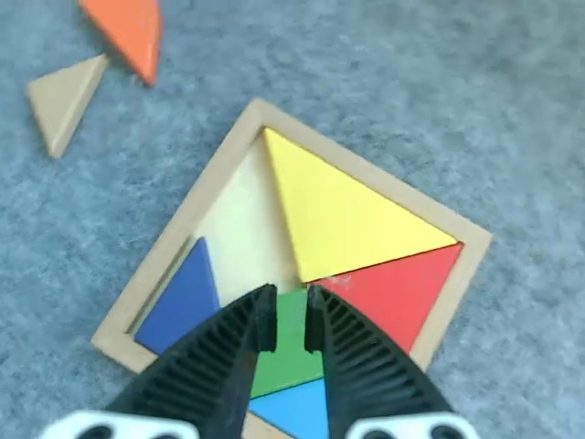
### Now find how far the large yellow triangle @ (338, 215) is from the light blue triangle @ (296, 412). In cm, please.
roughly 8.2 centimeters

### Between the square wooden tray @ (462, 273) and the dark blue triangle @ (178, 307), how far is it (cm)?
roughly 12.1 centimeters

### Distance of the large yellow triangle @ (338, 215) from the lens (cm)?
roughly 17.9 centimeters

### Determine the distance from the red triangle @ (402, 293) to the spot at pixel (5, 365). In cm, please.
roughly 16.6 centimeters

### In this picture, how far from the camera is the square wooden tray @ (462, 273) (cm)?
roughly 18.0 centimeters

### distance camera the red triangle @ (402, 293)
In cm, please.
roughly 17.5 centimeters

